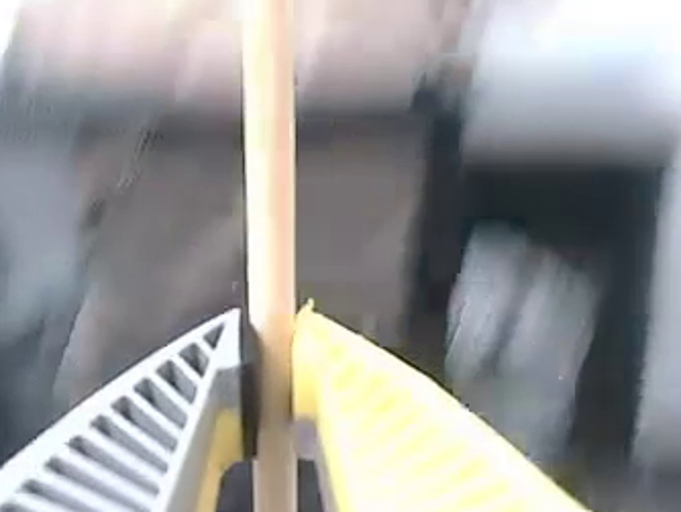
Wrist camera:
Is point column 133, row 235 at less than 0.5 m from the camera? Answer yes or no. no
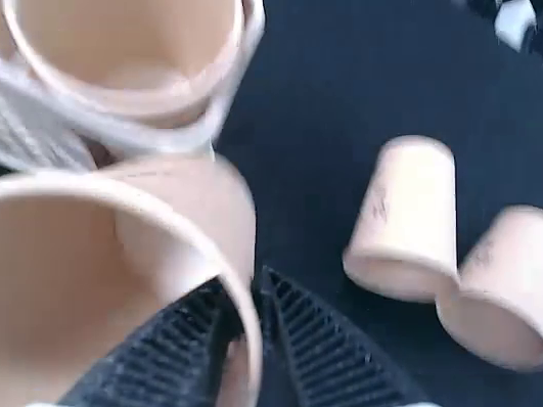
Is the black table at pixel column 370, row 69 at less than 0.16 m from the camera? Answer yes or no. no
